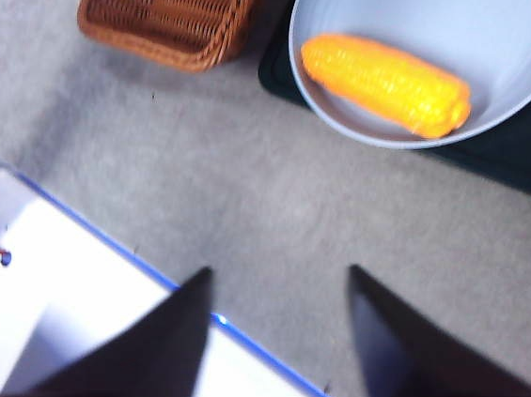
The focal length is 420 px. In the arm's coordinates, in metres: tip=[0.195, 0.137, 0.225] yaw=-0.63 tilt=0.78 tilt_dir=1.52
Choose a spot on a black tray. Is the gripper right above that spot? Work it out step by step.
Black tray: at (524, 152)
Where the gripper would land: (416, 287)
Offset right in the image ≈ 0.076 m
Offset up in the image ≈ 0.086 m
Image right, in the arm's axes = (cos(yaw), sin(yaw)) = (cos(-0.63), sin(-0.63)) = (0.808, -0.589)
Image up, in the arm's axes = (-sin(yaw), cos(yaw)) = (0.589, 0.808)
Move = offset right × image right + offset up × image up = 0.076 × (0.808, -0.589) + 0.086 × (0.589, 0.808) = (0.112, 0.025) m
Goal = tip + move = (0.195, 0.137) + (0.112, 0.025) = (0.307, 0.162) m
Distance to move = √(0.112² + 0.025²) = 0.115 m
Lined up (within 0.02 m)? 0.115 ≥ 0.02, so no
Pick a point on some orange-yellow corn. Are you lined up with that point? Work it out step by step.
Orange-yellow corn: at (393, 83)
Where the gripper would land: (416, 287)
Offset right in the image ≈ 0.005 m (as if seen from straight overhead; perspective puts the point's pixel left of the landing spot)
Offset up in the image ≈ 0.131 m
Image right, in the arm's axes = (cos(yaw), sin(yaw)) = (cos(-0.63), sin(-0.63)) = (0.808, -0.589)
Image up, in the arm's axes = (-sin(yaw), cos(yaw)) = (0.589, 0.808)
Move = offset right × image right + offset up × image up = 0.005 × (0.808, -0.589) + 0.131 × (0.589, 0.808) = (0.081, 0.103) m
Goal = tip + move = (0.195, 0.137) + (0.081, 0.103) = (0.276, 0.240) m
Distance to move = √(0.081² + 0.103²) = 0.131 m
Lined up (within 0.02 m)? 0.131 ≥ 0.02, so no
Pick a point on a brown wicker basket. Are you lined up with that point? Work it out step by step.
Brown wicker basket: at (178, 9)
Where the gripper would land: (416, 287)
Offset right in the image ≈ -0.213 m
Offset up in the image ≈ 0.275 m
Image right, in the arm's axes = (cos(yaw), sin(yaw)) = (cos(-0.63), sin(-0.63)) = (0.808, -0.589)
Image up, in the arm's axes = (-sin(yaw), cos(yaw)) = (0.589, 0.808)
Move = offset right × image right + offset up × image up = -0.213 × (0.808, -0.589) + 0.275 × (0.589, 0.808) = (-0.010, 0.348) m
Goal = tip + move = (0.195, 0.137) + (-0.010, 0.348) = (0.185, 0.485) m
Distance to move = √((-0.010)² + 0.348²) = 0.348 m
Lined up (within 0.02 m)? 0.348 ≥ 0.02, so no
